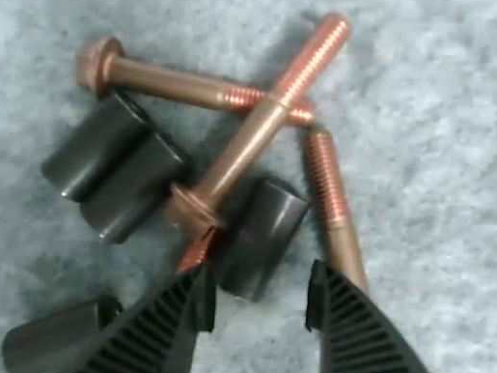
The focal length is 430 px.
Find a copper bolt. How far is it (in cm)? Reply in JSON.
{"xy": [192, 208], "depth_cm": 11.9}
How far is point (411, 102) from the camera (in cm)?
13.2
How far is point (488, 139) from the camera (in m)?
0.13
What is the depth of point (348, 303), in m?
0.10
